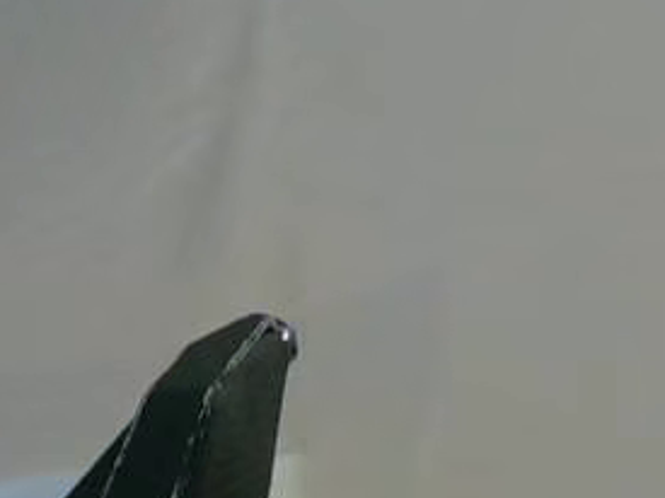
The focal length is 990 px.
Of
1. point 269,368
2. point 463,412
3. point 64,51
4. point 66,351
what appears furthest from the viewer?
point 64,51

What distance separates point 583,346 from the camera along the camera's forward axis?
0.39 meters

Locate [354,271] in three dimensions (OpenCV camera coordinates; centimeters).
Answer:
(1.0, 1.0, 44.1)

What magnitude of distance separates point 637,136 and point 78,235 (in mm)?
268

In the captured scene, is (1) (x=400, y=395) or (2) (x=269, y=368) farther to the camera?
(1) (x=400, y=395)

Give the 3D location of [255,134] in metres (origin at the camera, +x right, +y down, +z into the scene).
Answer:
(-0.037, -0.057, 0.505)

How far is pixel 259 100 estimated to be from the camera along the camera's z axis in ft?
1.71

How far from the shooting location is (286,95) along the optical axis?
0.52 meters

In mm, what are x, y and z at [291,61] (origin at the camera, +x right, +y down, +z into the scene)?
(-21, -99, 535)

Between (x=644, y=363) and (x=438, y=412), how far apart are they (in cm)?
8.4

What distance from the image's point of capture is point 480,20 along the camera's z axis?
0.53 meters

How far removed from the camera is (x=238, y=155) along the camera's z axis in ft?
1.64

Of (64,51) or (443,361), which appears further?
(64,51)

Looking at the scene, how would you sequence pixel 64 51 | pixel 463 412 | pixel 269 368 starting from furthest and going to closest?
pixel 64 51 → pixel 463 412 → pixel 269 368

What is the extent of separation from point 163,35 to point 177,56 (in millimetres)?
22

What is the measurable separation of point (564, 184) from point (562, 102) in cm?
5.3

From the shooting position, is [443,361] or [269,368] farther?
[443,361]

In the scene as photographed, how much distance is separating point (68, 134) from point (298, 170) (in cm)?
13.0

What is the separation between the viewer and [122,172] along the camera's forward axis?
509 millimetres

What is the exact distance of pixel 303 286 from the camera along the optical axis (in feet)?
1.45

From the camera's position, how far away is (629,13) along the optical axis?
514 millimetres

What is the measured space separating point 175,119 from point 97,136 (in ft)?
0.13

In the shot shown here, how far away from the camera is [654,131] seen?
459 millimetres
